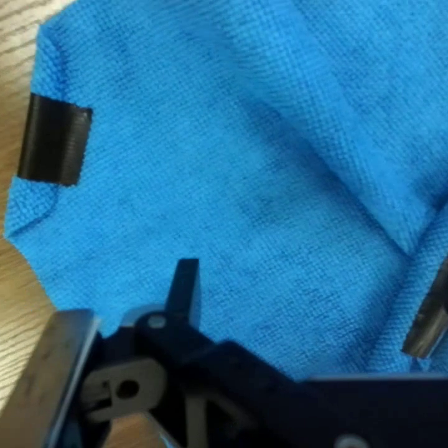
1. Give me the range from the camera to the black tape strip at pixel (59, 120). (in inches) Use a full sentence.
The black tape strip at pixel (59, 120) has a depth from the camera of 6.8 inches.
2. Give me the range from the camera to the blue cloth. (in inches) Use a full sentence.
The blue cloth has a depth from the camera of 6.7 inches.
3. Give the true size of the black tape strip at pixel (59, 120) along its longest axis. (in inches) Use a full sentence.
Physically, the black tape strip at pixel (59, 120) is about 1.2 inches in length.
